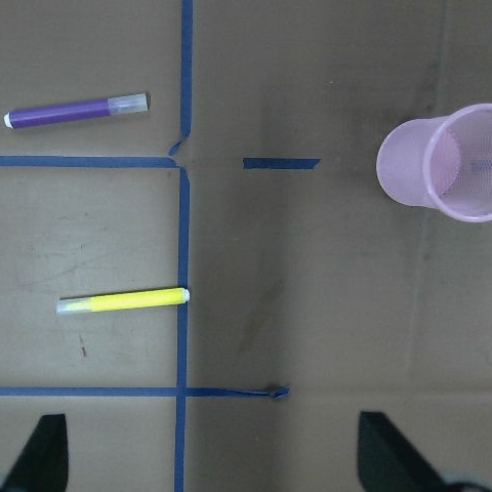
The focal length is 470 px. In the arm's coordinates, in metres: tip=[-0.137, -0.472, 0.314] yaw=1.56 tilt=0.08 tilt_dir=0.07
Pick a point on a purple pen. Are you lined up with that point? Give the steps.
Purple pen: at (85, 110)
Where the gripper would land: (188, 247)
Error right in the image ≈ -0.094 m
Error up in the image ≈ 0.132 m
Image right, in the arm's axes = (cos(yaw), sin(yaw)) = (cos(1.56), sin(1.56)) = (0.011, 1.000)
Image up, in the arm's axes = (-sin(yaw), cos(yaw)) = (-1.000, 0.011)
Move = error right × image right + error up × image up = -0.094 × (0.011, 1.000) + 0.132 × (-1.000, 0.011) = (-0.133, -0.093) m
Goal = tip + move = (-0.137, -0.472) + (-0.133, -0.093) = (-0.270, -0.565) m
Length of the move = √((-0.133)² + (-0.093)²) = 0.162 m
Lined up (within 0.02 m)? 0.162 ≥ 0.02, so no
